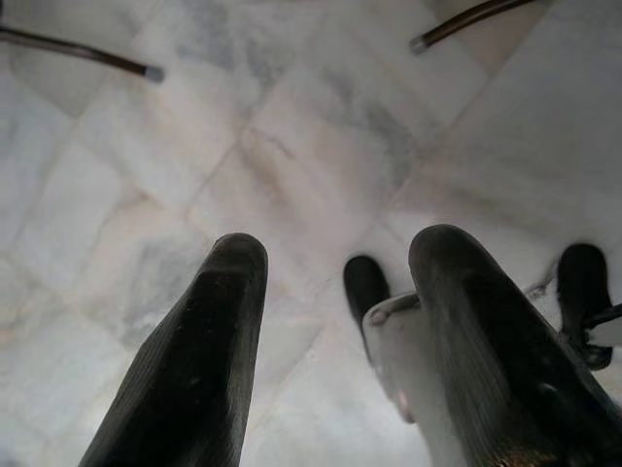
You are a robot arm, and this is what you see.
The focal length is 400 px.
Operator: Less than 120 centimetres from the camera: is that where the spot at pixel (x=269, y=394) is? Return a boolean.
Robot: True
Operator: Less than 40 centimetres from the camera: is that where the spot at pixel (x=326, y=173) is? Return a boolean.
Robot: False
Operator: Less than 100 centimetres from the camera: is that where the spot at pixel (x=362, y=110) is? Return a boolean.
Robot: True
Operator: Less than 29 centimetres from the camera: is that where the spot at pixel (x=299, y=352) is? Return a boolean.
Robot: False
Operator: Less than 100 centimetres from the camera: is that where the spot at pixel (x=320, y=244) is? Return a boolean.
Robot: True
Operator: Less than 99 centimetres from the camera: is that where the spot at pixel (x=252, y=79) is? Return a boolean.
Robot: True
